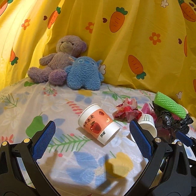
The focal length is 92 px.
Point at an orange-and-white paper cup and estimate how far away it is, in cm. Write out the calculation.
Pixel: (99, 123)
Endpoints: (89, 133), (107, 113)
Size in the image = sqrt((107 - 89)**2 + (133 - 113)**2) = 27 px
Physical size ~ 5.7 cm
Depth = focal length * physical size / size in the image = 92 * 5.7 / 27 = 19.4 cm
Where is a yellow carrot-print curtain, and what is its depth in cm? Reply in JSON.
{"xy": [139, 45], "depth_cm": 42.2}
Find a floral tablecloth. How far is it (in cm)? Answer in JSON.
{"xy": [18, 108], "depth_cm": 23.0}
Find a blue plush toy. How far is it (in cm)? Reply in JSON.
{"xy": [84, 73], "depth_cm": 41.2}
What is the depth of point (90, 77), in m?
0.42
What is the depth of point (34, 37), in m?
0.38
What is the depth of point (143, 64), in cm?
46.8
